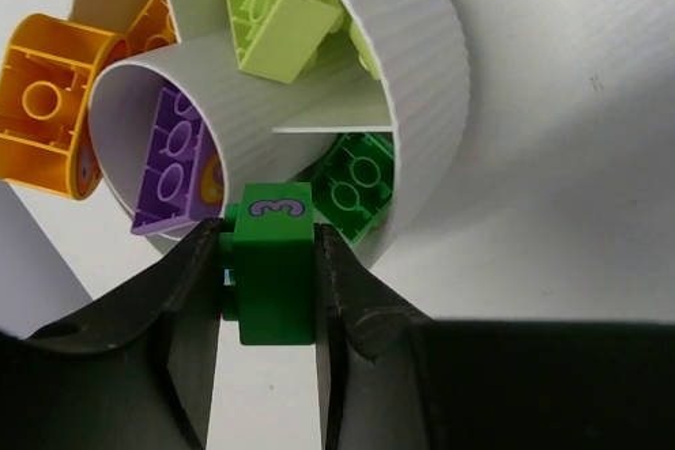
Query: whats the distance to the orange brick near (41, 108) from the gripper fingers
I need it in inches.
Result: 3.7 inches
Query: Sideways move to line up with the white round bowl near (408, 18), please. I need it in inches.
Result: 1.6 inches right
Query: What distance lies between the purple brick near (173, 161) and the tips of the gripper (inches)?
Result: 2.1 inches
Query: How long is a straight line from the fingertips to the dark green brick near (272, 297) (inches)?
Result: 2.3 inches
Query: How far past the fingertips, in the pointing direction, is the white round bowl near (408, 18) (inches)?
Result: 2.1 inches
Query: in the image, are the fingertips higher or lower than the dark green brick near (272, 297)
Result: higher
